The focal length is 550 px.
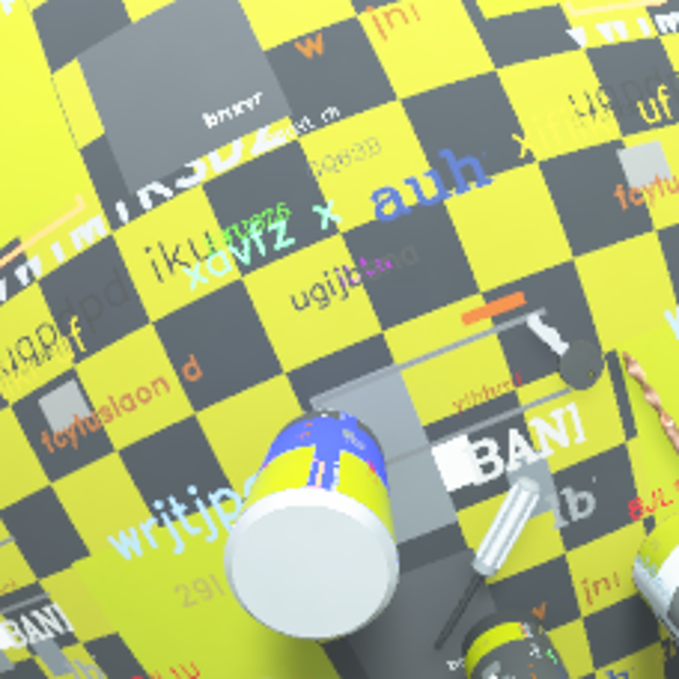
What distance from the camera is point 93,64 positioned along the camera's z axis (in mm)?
282

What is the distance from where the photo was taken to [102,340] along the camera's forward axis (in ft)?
0.989

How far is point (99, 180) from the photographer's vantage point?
0.291 m

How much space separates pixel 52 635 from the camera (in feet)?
1.080

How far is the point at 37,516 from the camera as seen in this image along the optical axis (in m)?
0.317

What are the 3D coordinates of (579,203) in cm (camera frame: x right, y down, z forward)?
(13.1, -8.1, 28.4)

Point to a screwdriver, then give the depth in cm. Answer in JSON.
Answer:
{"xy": [498, 543], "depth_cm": 29.0}

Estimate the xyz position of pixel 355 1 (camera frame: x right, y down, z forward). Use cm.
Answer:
(0.7, -19.4, 27.4)

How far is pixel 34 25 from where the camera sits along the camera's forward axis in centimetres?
27.9

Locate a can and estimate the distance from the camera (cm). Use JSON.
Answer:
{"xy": [317, 531], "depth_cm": 18.2}

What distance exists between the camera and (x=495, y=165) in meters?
0.283

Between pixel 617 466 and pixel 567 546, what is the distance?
2.40 inches

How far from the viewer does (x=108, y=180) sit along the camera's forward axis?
29.0cm

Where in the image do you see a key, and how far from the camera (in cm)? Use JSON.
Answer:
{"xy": [573, 355], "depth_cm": 29.0}
